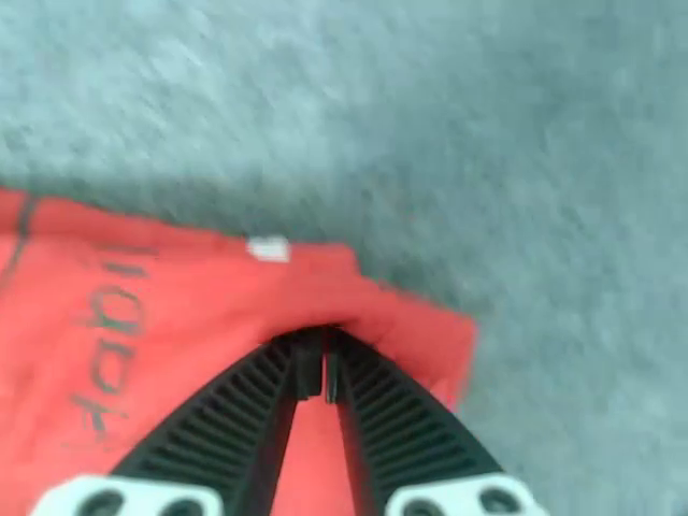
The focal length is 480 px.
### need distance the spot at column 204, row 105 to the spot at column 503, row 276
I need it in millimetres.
102

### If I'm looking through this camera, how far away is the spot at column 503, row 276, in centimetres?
15.1

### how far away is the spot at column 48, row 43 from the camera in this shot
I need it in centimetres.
13.3

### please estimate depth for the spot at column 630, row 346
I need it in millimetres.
156

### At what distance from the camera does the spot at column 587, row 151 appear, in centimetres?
14.1

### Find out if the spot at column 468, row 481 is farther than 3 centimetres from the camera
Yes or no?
Yes.

